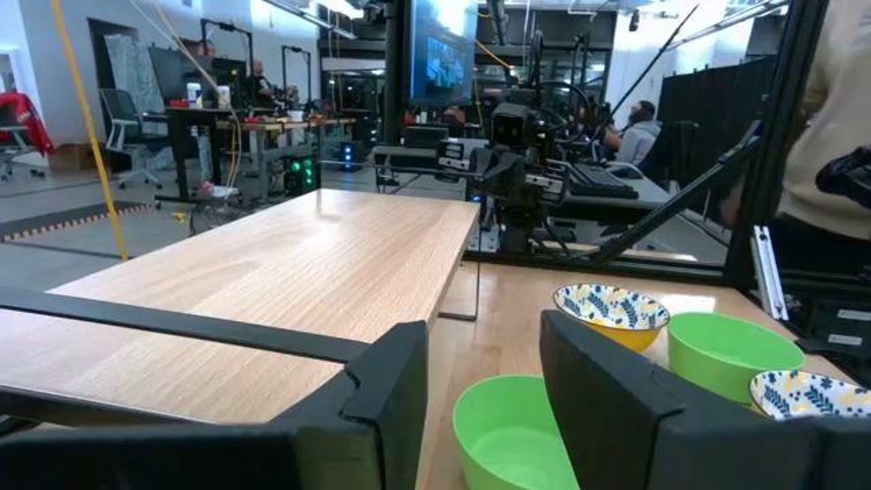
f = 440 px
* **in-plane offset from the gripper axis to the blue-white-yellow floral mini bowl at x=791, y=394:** Right 28.8 cm, then down 18.6 cm.
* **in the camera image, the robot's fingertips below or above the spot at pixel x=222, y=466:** Above.
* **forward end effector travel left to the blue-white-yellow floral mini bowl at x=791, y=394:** 21.1 cm.
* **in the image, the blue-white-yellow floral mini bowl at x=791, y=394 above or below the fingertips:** Below.
